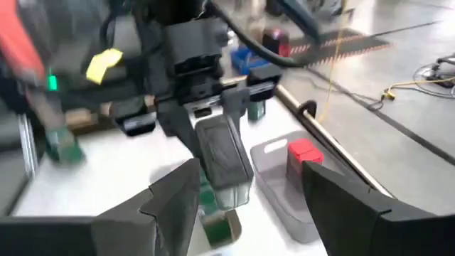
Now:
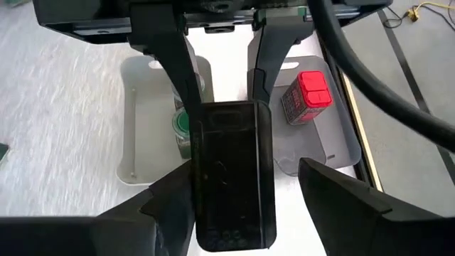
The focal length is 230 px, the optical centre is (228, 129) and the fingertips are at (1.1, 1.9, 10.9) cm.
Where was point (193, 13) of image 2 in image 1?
[188, 102]
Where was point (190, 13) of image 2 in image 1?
[186, 103]
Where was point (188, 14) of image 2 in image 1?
[186, 104]
